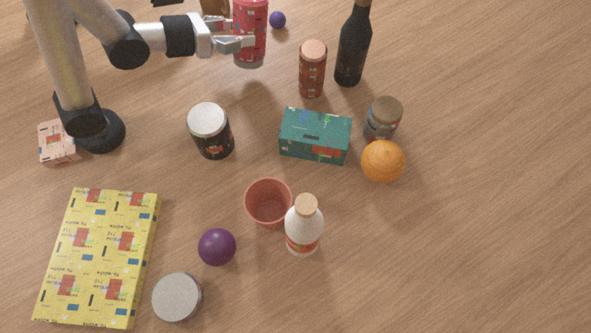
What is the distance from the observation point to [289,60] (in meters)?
0.868

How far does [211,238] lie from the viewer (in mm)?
646

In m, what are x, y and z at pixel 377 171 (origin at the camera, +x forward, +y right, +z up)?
(0.700, 0.149, -0.009)

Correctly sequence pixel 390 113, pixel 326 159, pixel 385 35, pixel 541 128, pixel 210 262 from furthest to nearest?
pixel 385 35
pixel 541 128
pixel 326 159
pixel 390 113
pixel 210 262

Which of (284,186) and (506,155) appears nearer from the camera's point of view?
(284,186)

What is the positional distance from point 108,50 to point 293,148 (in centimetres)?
36.1

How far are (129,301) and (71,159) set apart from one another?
31.6cm

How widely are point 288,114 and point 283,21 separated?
27.4 centimetres

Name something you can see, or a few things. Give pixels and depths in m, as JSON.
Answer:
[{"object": "bottle", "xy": [303, 225], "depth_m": 0.541}, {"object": "cup", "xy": [268, 202], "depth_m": 0.735}, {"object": "jar", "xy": [382, 119], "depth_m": 0.702}, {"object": "can", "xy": [210, 130], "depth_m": 0.674}]

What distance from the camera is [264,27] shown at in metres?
0.742

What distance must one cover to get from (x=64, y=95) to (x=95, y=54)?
0.288m

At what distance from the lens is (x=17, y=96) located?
0.828 metres

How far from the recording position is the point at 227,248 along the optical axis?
25.50 inches

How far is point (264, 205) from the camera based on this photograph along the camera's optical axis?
732 mm

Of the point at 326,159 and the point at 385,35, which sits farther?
the point at 385,35

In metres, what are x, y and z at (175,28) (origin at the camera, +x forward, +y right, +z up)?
(0.675, -0.212, 0.242)

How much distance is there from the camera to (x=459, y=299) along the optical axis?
67.3cm

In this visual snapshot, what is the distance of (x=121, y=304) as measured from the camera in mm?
639
